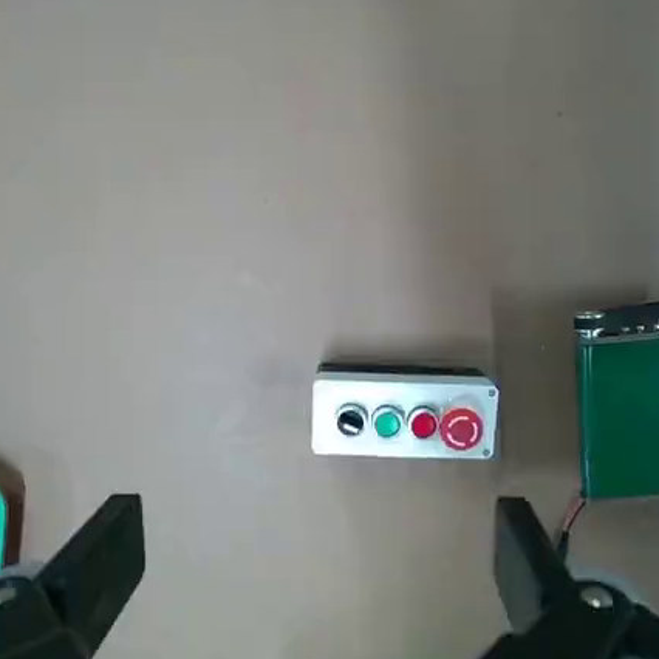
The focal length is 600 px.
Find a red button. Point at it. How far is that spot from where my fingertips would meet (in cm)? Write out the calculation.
Where the fingertips would meet: at (323, 506), depth ≈ 15.6 cm
Red button: at (461, 430), depth ≈ 53.4 cm
Ahead = object depth − fingertip depth = 53.4 − 15.6 = 37.8 cm
Right of the fingertips ≈ 10.3 cm
Down from the fingertips ≈ 5.5 cm
Straight-line distance = √(ahead² + right² + down²) = √(37.8² + 10.3² + 5.5²) = 39.6 cm
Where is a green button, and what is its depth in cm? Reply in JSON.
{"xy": [389, 423], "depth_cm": 54.3}
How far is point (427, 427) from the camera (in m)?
0.543
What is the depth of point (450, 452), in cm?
55.3
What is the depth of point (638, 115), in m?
0.583
